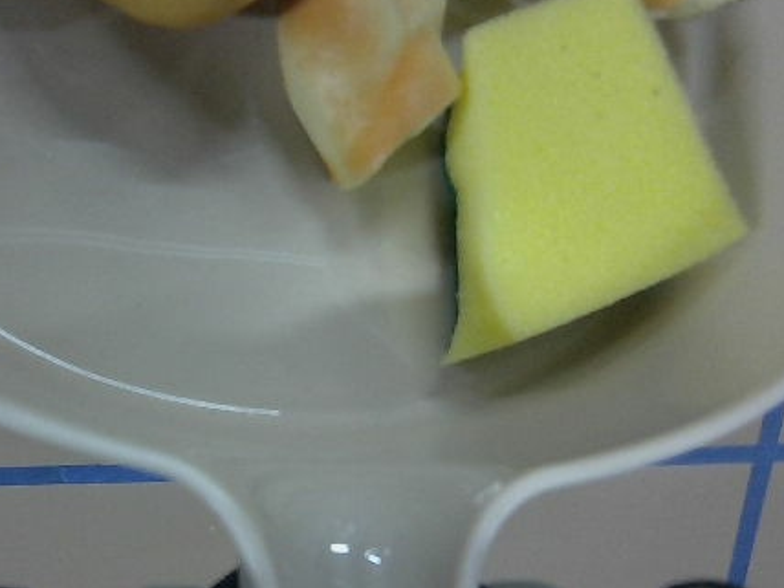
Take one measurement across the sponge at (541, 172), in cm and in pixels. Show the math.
Real span ≈ 6.5 cm
Edges: (476, 26), (602, 307)
Apparent span = √((602 - 476)² + (307 - 26)²) = 308 px
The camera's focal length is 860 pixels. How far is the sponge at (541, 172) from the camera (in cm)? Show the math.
Depth = focal length · real span / apparent span = 860 · 6.5 / 308 = 18.1 cm
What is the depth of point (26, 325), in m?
0.181
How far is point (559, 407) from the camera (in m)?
0.173
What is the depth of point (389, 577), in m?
0.111
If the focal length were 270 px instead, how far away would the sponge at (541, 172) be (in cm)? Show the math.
Depth = focal length · real span / apparent span = 270 · 6.5 / 308 = 5.7 cm
